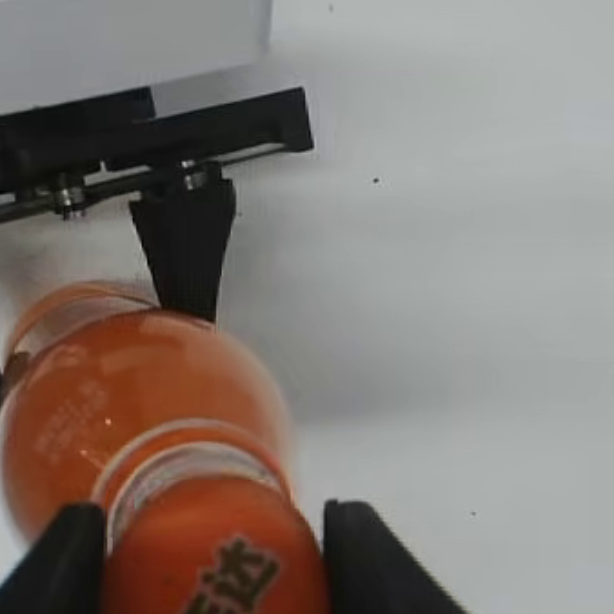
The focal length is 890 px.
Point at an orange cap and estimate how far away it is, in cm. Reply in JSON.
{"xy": [215, 604], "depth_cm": 9.9}
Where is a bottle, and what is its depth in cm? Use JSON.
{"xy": [142, 413], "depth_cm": 14.8}
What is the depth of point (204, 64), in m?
0.173
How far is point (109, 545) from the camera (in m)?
0.111
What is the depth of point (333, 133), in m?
0.359
